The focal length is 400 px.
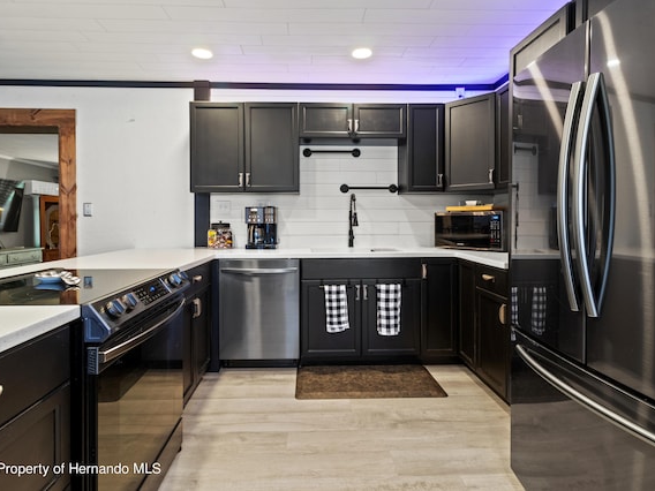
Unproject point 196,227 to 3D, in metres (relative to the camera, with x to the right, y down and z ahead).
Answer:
(-1.20, -0.16, 3.60)

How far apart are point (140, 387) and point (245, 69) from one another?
2725 millimetres

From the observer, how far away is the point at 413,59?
3116 mm

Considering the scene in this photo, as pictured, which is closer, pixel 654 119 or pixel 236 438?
pixel 654 119

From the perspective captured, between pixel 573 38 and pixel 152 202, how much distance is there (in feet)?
10.9

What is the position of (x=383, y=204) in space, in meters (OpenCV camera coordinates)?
(0.52, -0.38, 3.74)

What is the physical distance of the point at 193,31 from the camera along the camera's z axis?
8.60ft

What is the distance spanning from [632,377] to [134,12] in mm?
2952

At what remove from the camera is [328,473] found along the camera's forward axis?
180 cm

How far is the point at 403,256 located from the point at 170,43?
2.31 meters

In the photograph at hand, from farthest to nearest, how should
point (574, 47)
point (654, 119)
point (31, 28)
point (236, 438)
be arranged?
point (31, 28)
point (236, 438)
point (574, 47)
point (654, 119)

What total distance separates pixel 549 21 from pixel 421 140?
1871 mm

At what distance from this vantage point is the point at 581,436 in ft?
4.05

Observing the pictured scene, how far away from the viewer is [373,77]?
3511 mm

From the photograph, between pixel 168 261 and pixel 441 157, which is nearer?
pixel 168 261

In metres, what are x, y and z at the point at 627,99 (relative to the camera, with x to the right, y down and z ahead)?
(0.79, -0.38, 1.06)

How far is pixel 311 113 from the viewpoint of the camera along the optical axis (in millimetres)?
3332

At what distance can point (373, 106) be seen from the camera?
337 centimetres

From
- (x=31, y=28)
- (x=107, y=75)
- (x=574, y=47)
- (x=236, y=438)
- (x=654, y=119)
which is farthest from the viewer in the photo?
(x=107, y=75)

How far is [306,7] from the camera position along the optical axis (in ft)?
7.75

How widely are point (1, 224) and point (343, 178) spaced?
579 centimetres

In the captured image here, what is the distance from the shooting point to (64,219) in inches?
139

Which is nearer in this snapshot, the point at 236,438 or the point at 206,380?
the point at 236,438
